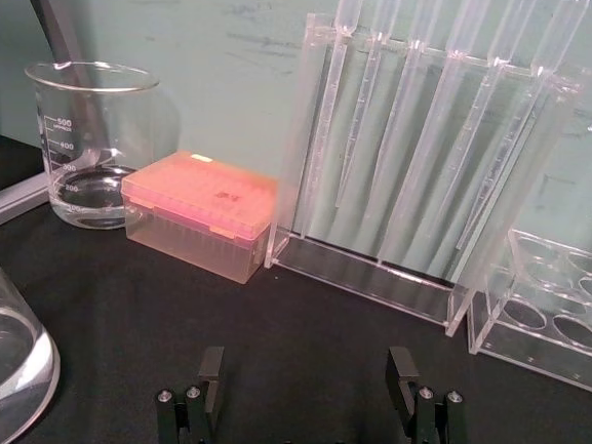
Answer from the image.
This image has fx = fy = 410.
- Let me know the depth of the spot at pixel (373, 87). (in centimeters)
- 30.8 cm.
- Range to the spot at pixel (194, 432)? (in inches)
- 4.9 in.
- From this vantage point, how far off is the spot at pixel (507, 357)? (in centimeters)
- 28.1 cm.
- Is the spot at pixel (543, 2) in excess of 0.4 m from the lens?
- Nope.
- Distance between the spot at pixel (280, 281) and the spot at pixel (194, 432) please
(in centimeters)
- 19.6 cm.
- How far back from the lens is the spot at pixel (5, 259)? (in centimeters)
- 28.5 cm.
